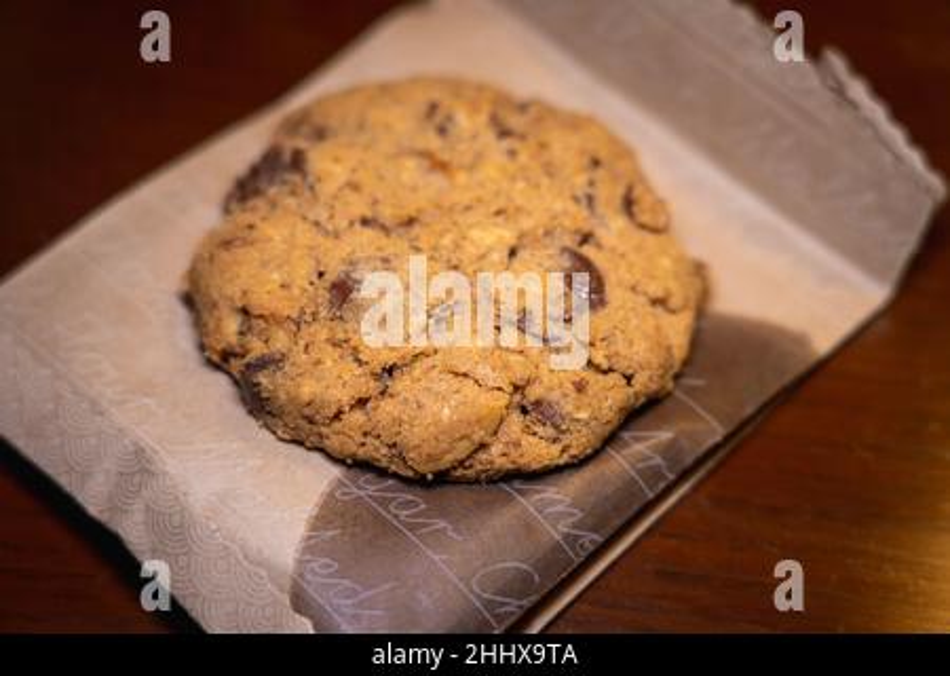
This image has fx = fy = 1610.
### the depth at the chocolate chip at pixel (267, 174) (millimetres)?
276

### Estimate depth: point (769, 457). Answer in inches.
10.8

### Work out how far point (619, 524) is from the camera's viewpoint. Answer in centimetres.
25.7

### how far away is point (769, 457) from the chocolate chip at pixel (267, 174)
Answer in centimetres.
9.9

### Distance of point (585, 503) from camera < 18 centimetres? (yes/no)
no

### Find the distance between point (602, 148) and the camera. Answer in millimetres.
280

